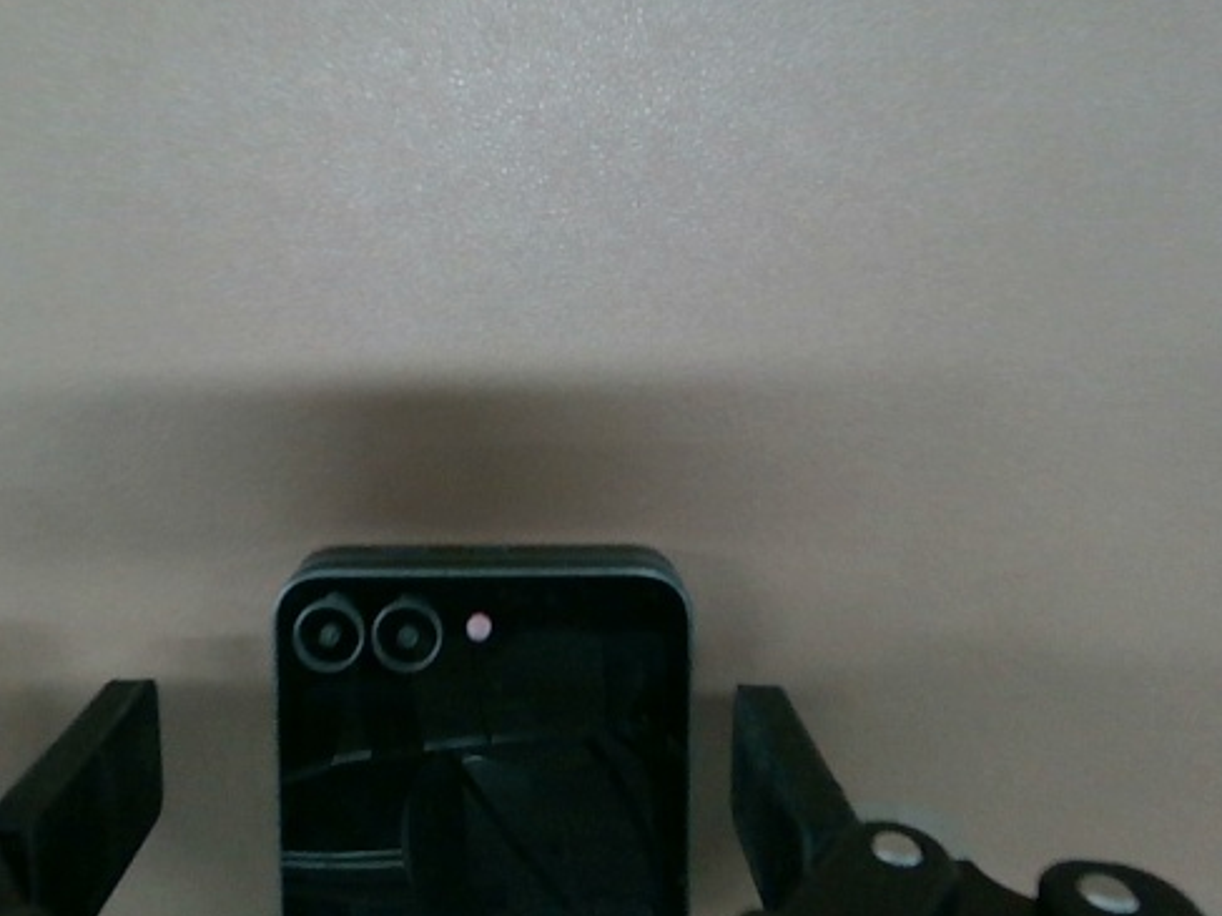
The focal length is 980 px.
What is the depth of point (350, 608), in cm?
16.1
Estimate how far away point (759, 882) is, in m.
0.133
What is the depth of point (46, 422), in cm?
17.8
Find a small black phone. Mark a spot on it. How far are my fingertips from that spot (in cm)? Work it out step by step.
Where the fingertips would meet: pixel (448, 707), depth: about 16.4 cm
Small black phone: pixel (488, 698), depth: about 16.2 cm
Ahead = object depth - fingertip depth = 16.2 - 16.4 = -0.2 cm
Right of the fingertips: about 0.7 cm
Down from the fingertips: about -0.2 cm
Straight-line distance = sqrt(ahead^2 + right^2 + down^2) = sqrt((-0.2)^2 + 0.7^2 + (-0.2)^2) = 0.8 cm
